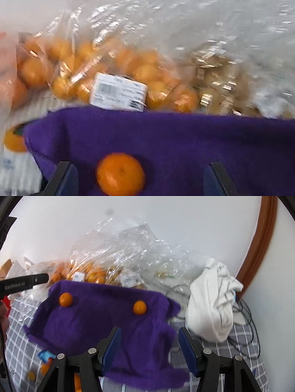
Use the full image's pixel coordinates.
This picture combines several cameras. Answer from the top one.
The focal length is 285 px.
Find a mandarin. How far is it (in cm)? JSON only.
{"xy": [121, 175], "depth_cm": 23.5}
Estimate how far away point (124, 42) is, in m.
0.320
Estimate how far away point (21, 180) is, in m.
0.252
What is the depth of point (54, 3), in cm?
34.0
